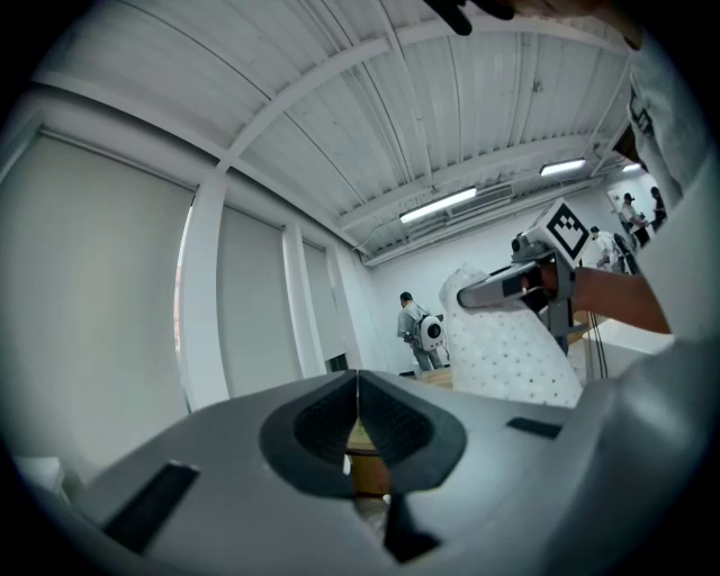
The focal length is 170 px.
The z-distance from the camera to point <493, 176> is 5.9ft.
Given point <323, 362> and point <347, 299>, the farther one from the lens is point <347, 299>.
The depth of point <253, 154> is 3.5ft.
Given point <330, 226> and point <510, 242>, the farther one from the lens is point <510, 242>.
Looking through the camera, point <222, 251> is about 3.3ft away.
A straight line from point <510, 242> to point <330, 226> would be 10.3ft long.
